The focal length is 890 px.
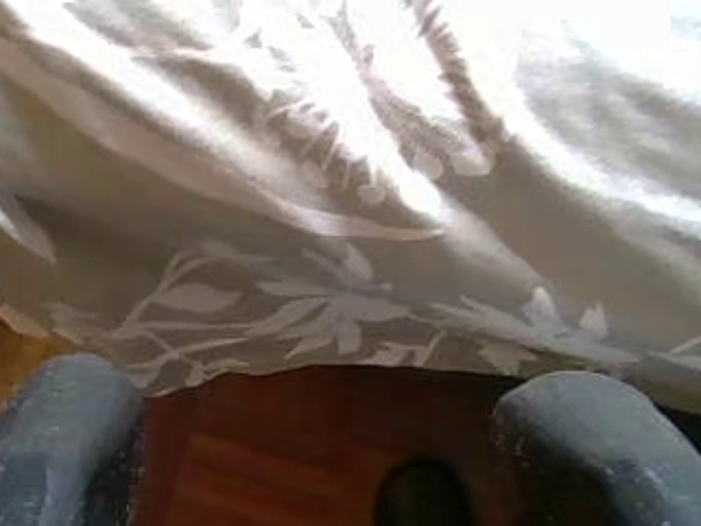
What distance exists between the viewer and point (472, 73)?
254mm

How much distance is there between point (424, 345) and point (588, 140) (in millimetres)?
180

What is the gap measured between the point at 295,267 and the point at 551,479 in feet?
0.67

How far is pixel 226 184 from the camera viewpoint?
26.6cm

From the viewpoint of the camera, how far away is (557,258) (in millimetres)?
264

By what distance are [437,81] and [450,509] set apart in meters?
0.48

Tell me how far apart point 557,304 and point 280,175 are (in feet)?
0.30

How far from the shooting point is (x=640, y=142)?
0.25m

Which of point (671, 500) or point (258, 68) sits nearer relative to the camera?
point (671, 500)

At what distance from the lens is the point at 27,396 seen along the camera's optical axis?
0.09 meters

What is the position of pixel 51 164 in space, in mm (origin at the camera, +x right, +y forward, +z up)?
(-96, 274, 31)

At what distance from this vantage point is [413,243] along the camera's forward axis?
0.27 meters

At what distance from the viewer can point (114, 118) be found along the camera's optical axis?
0.26 m

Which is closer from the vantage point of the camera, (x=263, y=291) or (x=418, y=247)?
(x=418, y=247)

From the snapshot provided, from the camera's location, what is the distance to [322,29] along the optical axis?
25.6cm

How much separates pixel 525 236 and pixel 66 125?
0.463 ft

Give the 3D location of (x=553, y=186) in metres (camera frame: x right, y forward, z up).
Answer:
(0.055, 0.255, 0.021)

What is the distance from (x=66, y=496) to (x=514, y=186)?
0.676 ft

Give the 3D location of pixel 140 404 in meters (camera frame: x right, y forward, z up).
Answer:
(-0.024, 0.096, -0.016)

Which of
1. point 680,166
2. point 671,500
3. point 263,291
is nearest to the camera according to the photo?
point 671,500

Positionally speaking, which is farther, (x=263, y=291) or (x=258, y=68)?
(x=263, y=291)

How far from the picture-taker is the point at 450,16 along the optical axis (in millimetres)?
254

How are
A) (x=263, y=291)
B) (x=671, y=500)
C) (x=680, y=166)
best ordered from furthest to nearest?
1. (x=263, y=291)
2. (x=680, y=166)
3. (x=671, y=500)
